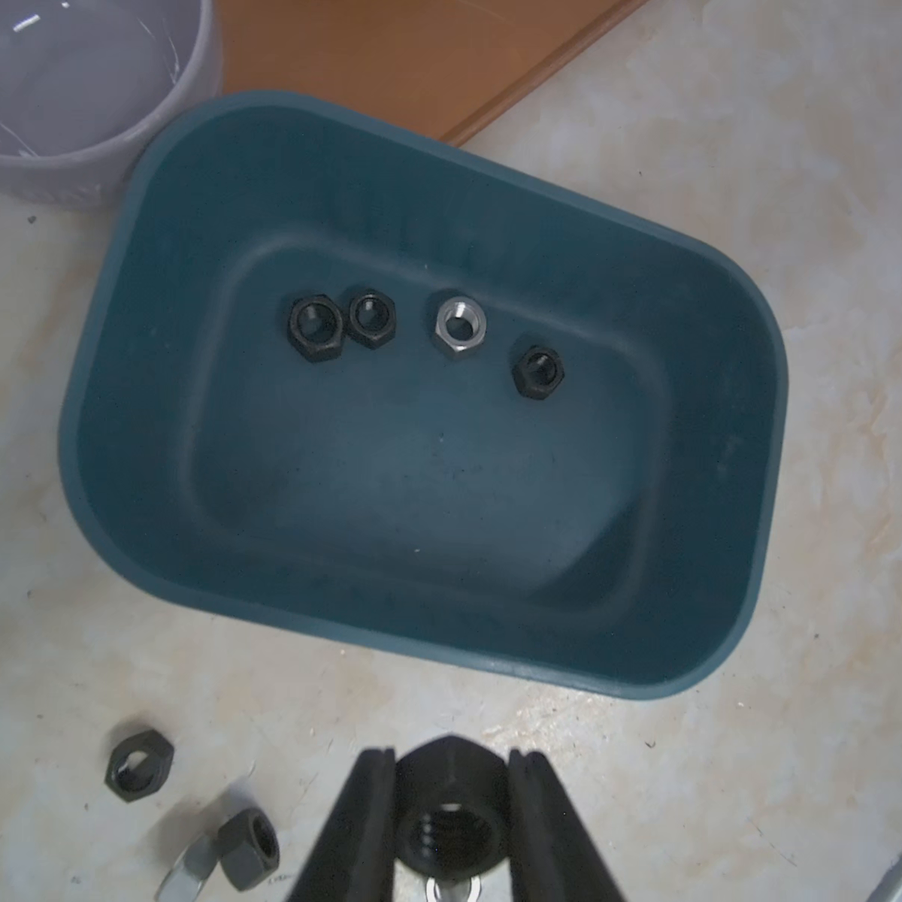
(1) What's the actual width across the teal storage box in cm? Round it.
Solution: Around 16 centimetres.
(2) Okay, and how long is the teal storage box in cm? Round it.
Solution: Around 24 centimetres.
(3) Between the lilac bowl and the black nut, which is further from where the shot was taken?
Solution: The lilac bowl.
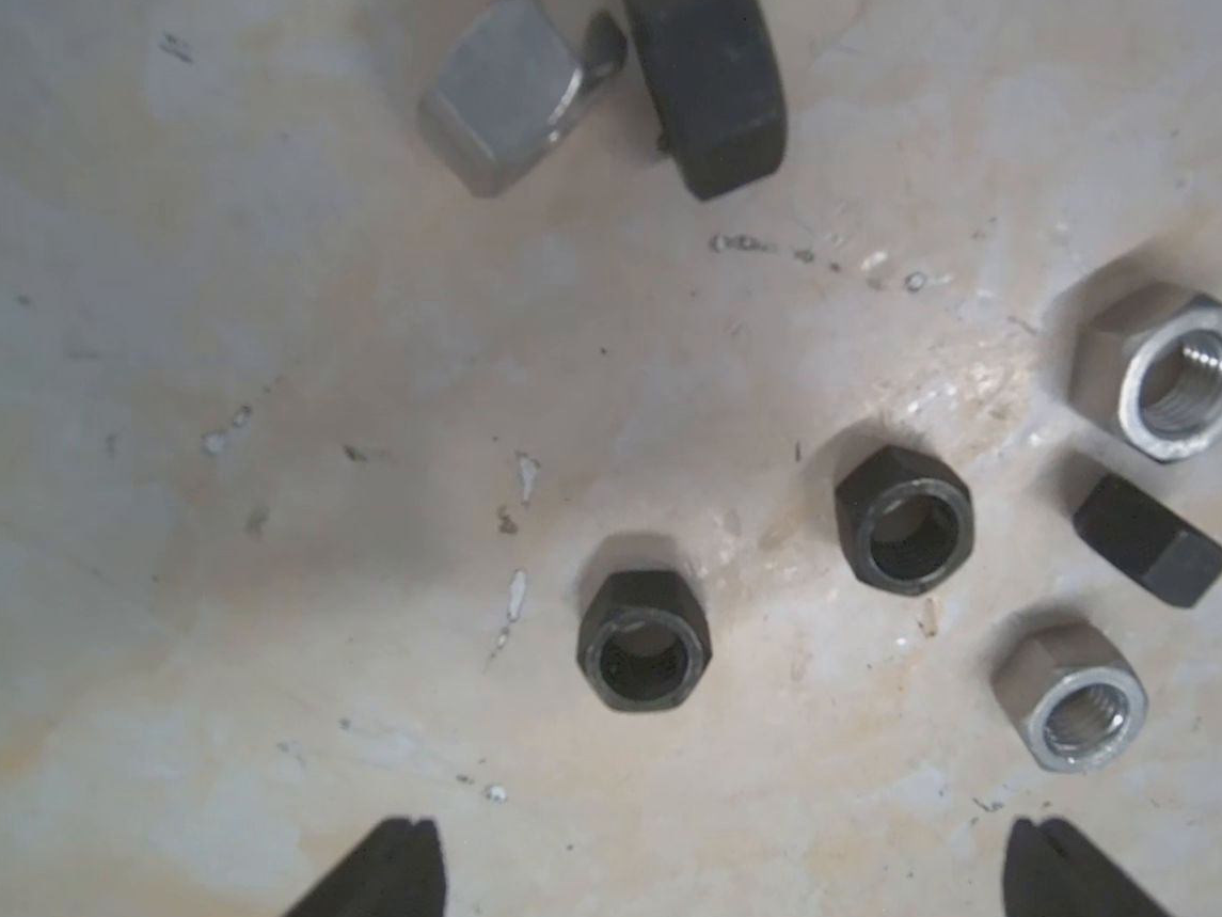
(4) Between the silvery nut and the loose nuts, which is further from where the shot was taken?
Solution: The loose nuts.
